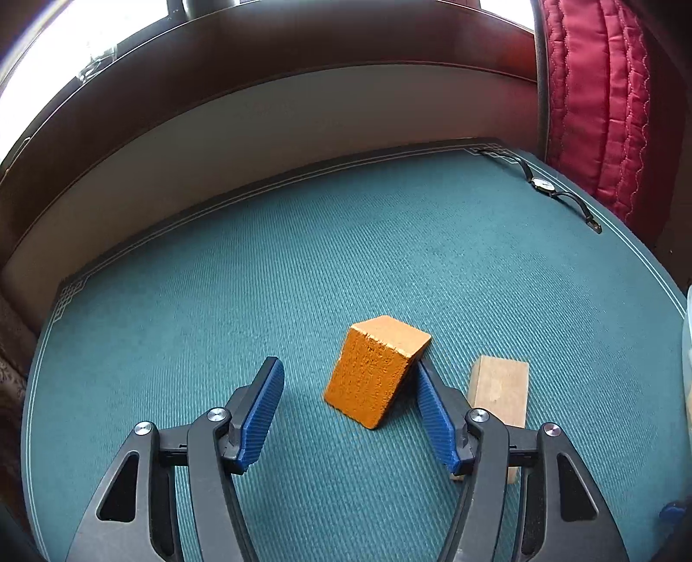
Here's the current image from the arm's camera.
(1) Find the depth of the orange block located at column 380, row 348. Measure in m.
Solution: It's 0.104 meters away.
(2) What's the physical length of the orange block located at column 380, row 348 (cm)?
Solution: Around 4.9 centimeters long.
